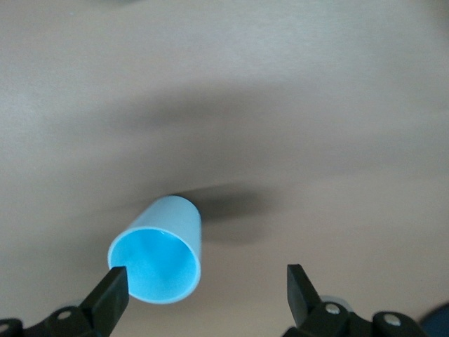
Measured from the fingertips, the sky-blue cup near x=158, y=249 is 13.1 cm away.
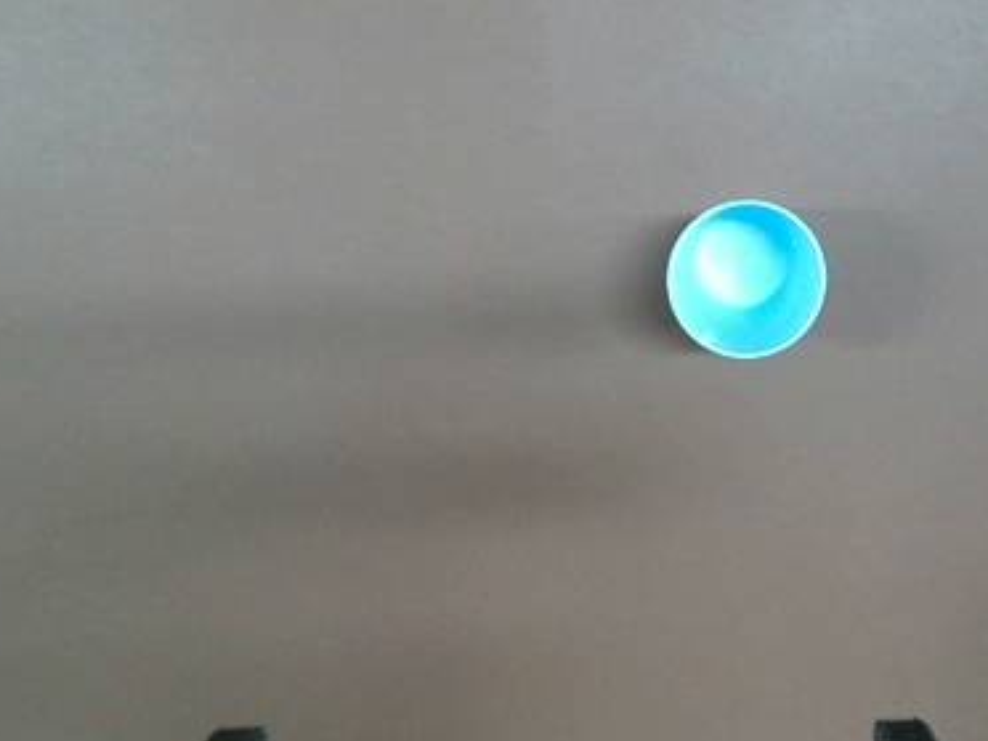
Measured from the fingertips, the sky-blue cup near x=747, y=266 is 41.2 cm away.
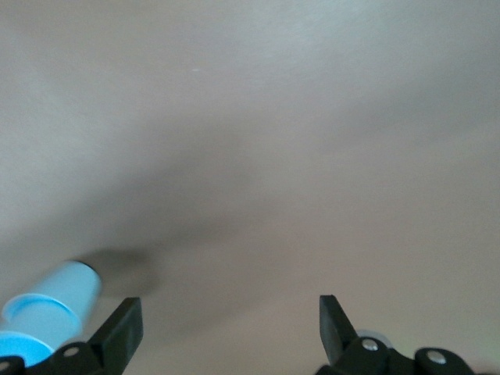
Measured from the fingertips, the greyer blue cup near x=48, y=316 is 25.0 cm away.
